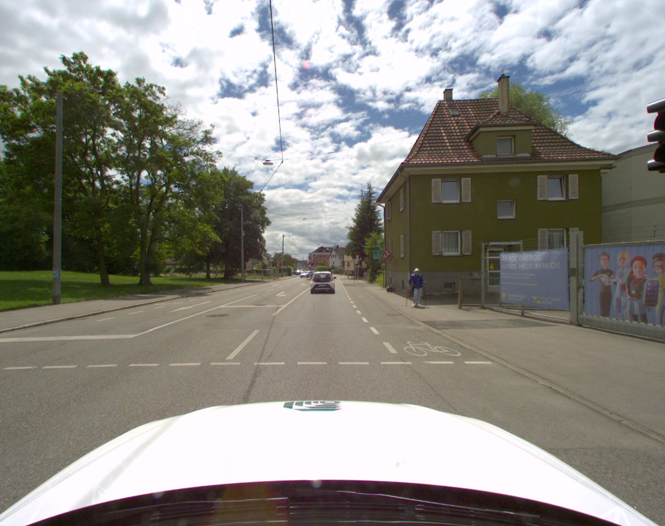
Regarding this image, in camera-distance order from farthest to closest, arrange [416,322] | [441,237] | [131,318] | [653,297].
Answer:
[441,237], [131,318], [416,322], [653,297]

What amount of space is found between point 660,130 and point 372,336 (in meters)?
5.86

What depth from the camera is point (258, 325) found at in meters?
9.79

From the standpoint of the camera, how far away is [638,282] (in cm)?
807

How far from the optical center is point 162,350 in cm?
663

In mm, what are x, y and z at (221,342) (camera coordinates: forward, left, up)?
(7362, 2420, -1692)

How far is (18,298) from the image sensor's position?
16232 mm

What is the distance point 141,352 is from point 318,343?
353cm

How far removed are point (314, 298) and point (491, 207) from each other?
413 inches

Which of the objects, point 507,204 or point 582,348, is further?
point 507,204

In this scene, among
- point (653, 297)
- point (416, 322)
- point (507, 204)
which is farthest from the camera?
point (507, 204)

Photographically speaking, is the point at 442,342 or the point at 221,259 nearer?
the point at 442,342

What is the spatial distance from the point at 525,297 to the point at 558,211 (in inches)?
412

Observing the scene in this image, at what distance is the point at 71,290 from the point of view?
21024mm

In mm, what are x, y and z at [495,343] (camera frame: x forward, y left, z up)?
(7276, -3256, -1600)

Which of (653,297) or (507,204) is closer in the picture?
(653,297)

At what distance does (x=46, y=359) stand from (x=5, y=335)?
4.79m

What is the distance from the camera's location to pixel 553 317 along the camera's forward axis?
35.0 ft

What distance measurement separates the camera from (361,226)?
68.8 m

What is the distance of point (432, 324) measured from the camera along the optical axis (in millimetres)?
9945

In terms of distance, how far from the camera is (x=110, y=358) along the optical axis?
6.00 m

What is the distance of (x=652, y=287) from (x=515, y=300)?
3.96m

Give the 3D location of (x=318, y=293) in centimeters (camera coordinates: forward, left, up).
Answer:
(2346, 102, -201)
